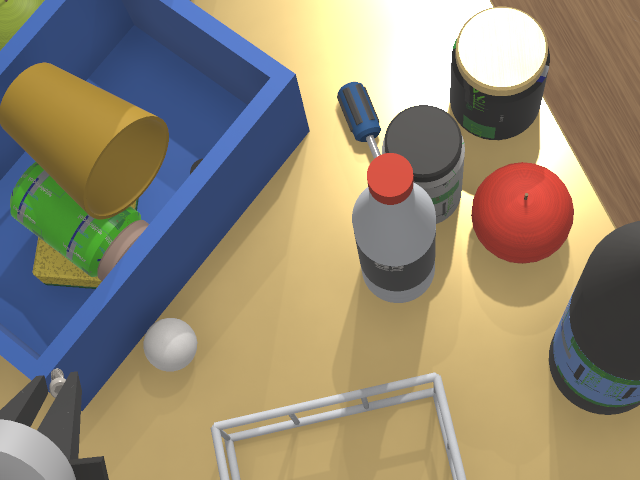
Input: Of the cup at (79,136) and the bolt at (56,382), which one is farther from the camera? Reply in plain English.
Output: The cup lies farther out.
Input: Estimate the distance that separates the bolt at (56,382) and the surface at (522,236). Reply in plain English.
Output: About 379 mm.
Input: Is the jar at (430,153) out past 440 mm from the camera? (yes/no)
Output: yes
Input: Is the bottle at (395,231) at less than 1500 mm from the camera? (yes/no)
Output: yes
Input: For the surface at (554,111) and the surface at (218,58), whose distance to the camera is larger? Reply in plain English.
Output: The surface at (554,111), by depth.
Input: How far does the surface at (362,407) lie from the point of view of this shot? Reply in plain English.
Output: That's 1000 mm.
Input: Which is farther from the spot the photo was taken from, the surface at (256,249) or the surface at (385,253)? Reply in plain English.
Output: The surface at (256,249), it's more distant.
